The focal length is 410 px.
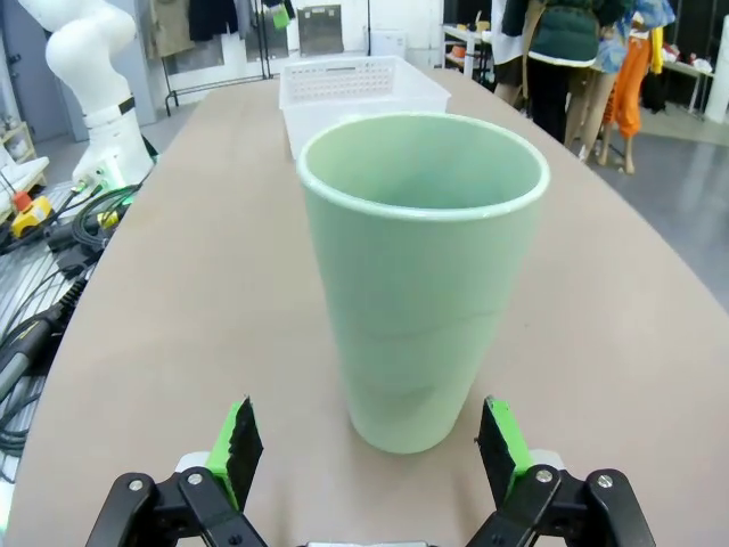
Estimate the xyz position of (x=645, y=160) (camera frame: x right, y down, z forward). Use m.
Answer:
(2.063, -0.953, 2.486)

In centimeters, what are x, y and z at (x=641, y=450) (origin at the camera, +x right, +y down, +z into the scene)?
(17.2, 10.1, 20.5)

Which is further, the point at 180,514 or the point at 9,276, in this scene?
the point at 9,276

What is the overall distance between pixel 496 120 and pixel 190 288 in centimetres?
52.7

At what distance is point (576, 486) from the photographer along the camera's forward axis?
8.7 centimetres

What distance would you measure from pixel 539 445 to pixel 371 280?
0.539 ft

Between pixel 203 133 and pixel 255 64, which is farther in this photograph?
pixel 255 64

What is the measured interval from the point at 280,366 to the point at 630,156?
2851 mm

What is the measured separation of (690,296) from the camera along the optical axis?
304mm

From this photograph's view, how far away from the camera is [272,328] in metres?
0.291

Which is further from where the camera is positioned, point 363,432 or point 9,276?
point 9,276

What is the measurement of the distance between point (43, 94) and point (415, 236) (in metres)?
4.816

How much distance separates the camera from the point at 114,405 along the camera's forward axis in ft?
0.786

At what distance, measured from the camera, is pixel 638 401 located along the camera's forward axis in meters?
0.232

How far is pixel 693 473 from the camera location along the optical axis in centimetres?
18.6

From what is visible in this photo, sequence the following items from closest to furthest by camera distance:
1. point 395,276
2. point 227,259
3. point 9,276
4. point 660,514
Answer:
point 395,276
point 660,514
point 227,259
point 9,276

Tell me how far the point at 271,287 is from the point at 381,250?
0.727 ft

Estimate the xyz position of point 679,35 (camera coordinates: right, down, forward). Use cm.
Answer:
(345.9, -279.8, 298.3)

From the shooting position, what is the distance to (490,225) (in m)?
0.110

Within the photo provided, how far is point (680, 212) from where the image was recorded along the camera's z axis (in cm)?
194.8

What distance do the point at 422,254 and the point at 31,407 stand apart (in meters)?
0.541

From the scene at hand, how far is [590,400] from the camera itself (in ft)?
0.776

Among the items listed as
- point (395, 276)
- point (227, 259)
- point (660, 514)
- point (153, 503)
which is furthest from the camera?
point (227, 259)
